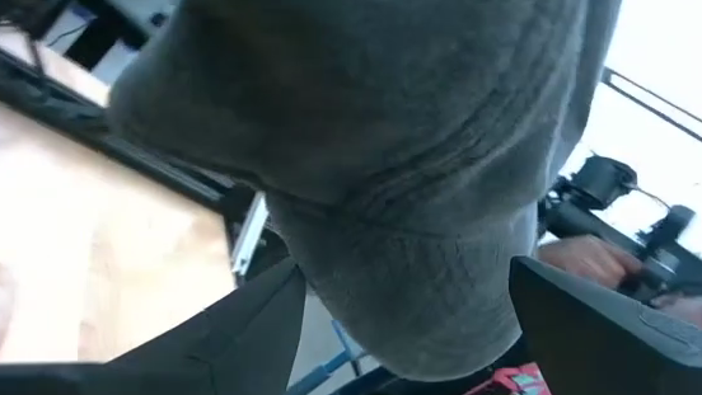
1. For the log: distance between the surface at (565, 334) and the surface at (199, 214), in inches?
Approximately 22.8 in
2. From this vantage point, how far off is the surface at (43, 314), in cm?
Approximately 33.0 cm
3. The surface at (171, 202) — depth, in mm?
Approximately 563 mm
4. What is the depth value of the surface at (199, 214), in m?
Approximately 0.597 m
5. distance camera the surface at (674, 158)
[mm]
Approximately 2242 mm
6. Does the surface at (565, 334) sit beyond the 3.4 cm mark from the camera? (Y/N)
Y
